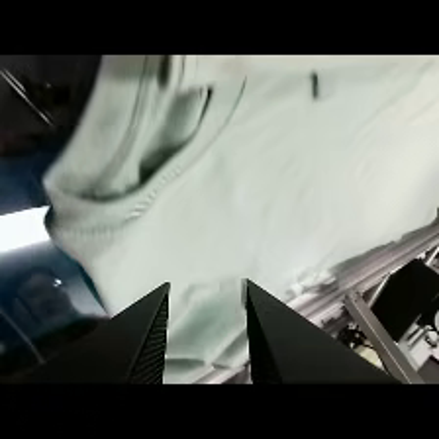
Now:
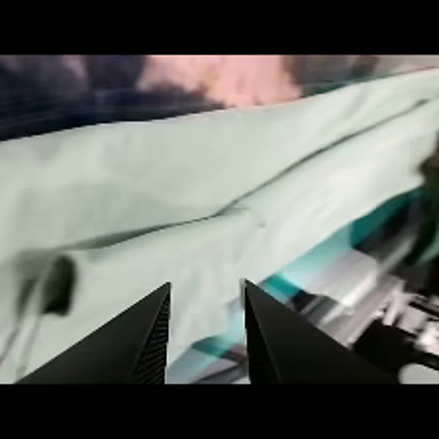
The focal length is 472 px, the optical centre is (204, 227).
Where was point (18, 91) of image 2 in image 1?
out of view
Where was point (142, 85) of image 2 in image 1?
out of view
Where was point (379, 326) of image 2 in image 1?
[416, 265]
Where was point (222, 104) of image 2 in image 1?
out of view
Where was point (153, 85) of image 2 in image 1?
out of view
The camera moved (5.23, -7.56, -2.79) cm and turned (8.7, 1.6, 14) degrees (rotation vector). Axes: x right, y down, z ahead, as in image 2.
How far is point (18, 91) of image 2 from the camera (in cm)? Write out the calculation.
Same point in image 1: out of view, so can't triangulate
Depth by eye ≈ 24.4 cm
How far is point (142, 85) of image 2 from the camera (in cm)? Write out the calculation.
Same point in image 1: out of view, so can't triangulate
Depth by eye ≈ 30.2 cm
